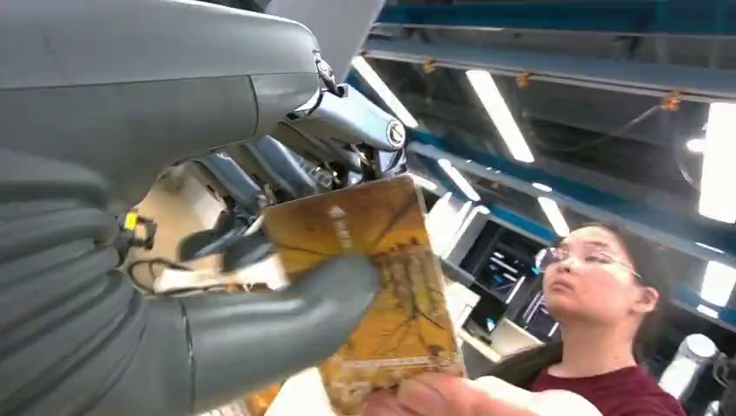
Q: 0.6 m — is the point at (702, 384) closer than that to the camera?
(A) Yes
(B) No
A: (B) No
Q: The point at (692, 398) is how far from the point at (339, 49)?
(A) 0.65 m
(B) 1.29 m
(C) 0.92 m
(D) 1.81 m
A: (D) 1.81 m
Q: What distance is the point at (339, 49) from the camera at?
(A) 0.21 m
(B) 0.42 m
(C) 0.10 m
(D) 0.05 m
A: (B) 0.42 m
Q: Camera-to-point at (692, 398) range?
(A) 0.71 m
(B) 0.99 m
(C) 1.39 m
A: (C) 1.39 m
